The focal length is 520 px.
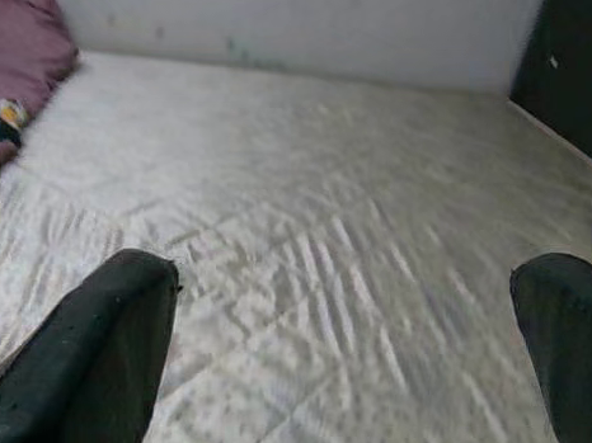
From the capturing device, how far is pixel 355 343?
0.585m

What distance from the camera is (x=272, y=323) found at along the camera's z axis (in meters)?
0.594

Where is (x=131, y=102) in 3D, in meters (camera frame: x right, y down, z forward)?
(-0.339, -0.246, 1.084)

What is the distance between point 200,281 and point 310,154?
1.445ft

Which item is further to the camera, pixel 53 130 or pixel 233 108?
pixel 233 108

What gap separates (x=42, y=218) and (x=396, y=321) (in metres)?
0.486

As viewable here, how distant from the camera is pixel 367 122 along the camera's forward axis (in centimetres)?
120.0

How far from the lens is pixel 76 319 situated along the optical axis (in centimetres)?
7.0

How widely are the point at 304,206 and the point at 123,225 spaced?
0.277 m

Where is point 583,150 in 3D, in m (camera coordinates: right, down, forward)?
(0.702, -0.173, 1.252)

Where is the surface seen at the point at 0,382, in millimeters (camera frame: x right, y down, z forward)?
(-34, 19, 60)

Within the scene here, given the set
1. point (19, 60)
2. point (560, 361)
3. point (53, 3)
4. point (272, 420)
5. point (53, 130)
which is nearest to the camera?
point (560, 361)

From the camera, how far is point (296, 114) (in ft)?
3.831

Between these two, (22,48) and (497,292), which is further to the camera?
(22,48)

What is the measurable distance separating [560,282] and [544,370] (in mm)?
19

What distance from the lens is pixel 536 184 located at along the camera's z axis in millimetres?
1054

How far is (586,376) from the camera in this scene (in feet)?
0.258

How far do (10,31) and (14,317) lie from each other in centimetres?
83.0

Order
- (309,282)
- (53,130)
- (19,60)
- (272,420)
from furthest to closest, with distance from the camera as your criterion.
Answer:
1. (19,60)
2. (53,130)
3. (309,282)
4. (272,420)

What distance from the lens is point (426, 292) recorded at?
27.07 inches

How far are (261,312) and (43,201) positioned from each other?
366 millimetres

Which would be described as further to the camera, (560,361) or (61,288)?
(61,288)

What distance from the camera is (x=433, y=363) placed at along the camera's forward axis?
0.576 meters
